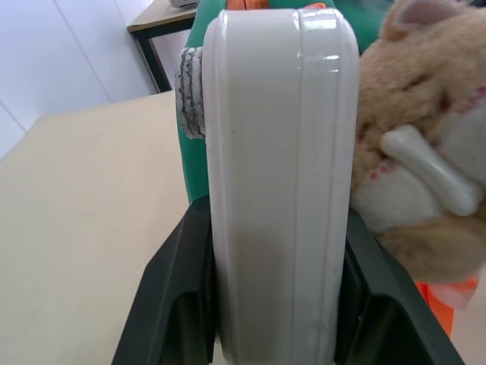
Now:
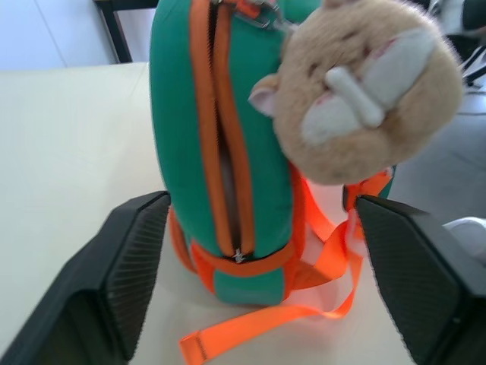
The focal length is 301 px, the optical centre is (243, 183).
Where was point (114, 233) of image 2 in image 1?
on the gripper
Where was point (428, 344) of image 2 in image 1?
on the gripper
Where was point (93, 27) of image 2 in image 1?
[131, 58]
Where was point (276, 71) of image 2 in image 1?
moved
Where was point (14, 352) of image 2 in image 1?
on the gripper
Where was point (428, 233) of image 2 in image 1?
on the gripper
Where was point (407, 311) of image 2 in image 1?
on the gripper
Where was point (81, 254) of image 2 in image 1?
on the gripper
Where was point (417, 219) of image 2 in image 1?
on the gripper
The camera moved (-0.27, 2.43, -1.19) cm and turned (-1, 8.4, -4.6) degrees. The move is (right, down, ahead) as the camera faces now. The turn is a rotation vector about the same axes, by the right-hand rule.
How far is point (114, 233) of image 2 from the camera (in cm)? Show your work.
Same point in image 1: it moves with the camera, so can't triangulate
Depth ~ 6.8 cm
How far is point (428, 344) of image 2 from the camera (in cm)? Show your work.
Same point in image 1: it moves with the camera, so can't triangulate
Depth ~ 6.6 cm
